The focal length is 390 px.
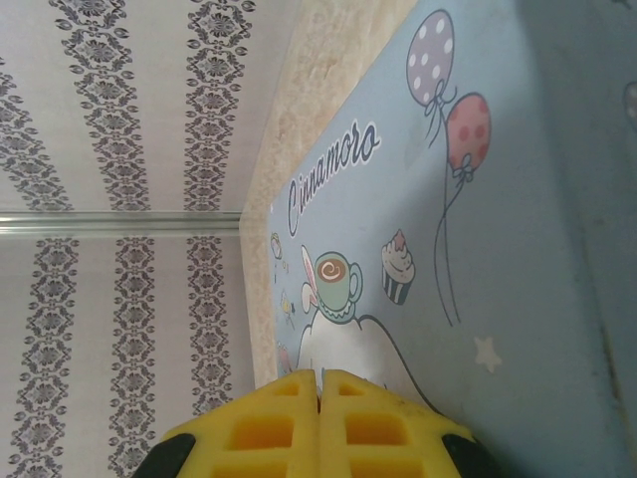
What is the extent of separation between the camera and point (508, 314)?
0.066 meters

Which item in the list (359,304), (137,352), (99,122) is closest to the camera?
(359,304)

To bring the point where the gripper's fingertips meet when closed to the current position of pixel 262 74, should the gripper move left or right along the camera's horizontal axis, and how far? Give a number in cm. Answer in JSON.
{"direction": "left", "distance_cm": 7.5}

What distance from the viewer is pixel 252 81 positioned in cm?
52.3

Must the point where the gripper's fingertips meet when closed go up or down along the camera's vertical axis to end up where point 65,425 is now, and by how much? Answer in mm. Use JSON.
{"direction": "down", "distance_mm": 260}

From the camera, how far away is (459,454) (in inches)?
2.28

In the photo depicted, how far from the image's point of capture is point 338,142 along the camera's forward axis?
0.406 feet

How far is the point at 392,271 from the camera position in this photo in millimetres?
98

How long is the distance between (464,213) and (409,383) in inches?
1.69

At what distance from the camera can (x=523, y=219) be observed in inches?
2.49

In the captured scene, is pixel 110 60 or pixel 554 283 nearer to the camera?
pixel 554 283

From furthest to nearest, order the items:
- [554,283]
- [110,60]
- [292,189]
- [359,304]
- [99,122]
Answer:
[99,122]
[110,60]
[292,189]
[359,304]
[554,283]

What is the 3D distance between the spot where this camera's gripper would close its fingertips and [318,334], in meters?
0.050

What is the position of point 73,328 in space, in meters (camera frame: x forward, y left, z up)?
(0.687, 0.435, -0.150)

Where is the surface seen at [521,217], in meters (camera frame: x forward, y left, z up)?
(0.063, -0.033, 0.004)

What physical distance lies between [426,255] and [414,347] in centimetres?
2.2

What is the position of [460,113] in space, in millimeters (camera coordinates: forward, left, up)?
(75, -27, 25)

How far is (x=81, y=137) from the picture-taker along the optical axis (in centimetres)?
57.0

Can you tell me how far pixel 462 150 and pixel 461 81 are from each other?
13 mm

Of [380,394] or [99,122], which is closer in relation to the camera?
[380,394]

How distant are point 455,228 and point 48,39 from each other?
0.524 m

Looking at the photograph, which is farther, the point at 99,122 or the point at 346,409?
the point at 99,122

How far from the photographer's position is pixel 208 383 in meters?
0.716

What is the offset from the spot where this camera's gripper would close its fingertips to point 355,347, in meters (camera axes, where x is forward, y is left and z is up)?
(0.023, -0.010, 0.004)

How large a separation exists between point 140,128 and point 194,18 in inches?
8.14

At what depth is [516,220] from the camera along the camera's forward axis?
0.064 metres

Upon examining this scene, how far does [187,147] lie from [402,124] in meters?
0.598
